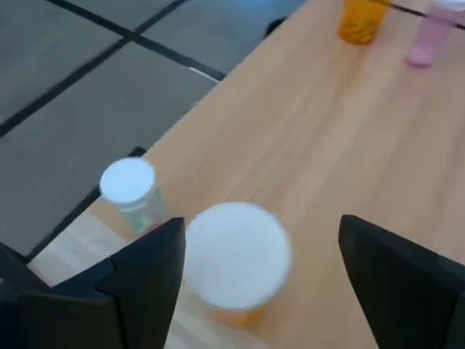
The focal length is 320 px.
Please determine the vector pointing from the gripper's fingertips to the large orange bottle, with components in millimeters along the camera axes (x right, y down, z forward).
(114, -161, 185)
